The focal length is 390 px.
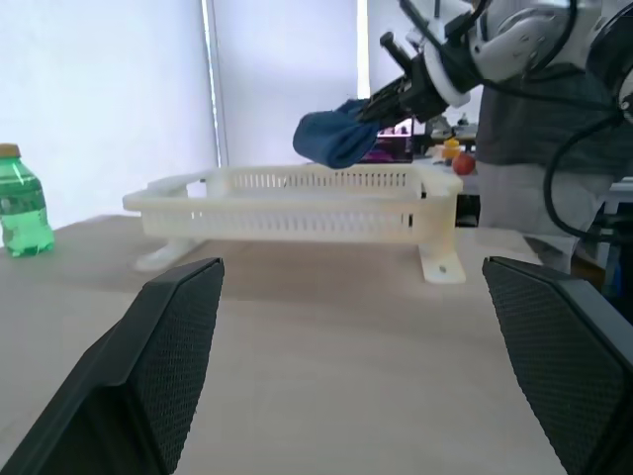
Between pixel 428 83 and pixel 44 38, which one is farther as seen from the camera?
pixel 44 38

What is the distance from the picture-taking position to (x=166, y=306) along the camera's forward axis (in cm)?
7.0

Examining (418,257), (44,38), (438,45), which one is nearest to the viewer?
(438,45)

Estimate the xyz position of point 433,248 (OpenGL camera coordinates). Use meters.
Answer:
(0.135, -0.011, -0.447)

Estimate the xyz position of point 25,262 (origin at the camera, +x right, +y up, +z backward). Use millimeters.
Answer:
(-405, -33, -536)

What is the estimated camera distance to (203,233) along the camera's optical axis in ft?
1.297

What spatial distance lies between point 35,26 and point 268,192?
0.606 meters

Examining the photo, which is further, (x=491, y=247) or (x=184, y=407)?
(x=491, y=247)

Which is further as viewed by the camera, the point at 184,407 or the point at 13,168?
the point at 13,168

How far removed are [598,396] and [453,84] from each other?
1.113ft

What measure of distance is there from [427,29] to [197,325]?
13.35 inches

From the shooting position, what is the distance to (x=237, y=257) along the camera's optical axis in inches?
19.43

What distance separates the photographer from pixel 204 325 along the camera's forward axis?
0.087 m

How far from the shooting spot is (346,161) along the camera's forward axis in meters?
0.425

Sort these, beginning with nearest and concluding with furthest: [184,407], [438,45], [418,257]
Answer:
[184,407] → [438,45] → [418,257]

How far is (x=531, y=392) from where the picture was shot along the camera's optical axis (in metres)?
0.081

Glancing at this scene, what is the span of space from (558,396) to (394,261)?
385 millimetres

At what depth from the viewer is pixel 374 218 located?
358 millimetres

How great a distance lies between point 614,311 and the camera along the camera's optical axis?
2.63 inches

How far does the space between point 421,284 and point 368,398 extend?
0.187m

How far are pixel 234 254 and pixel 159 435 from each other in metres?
0.450

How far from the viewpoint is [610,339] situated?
6.1 cm

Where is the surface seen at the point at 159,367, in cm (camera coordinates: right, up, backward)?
(-2.6, -2.2, -6.5)
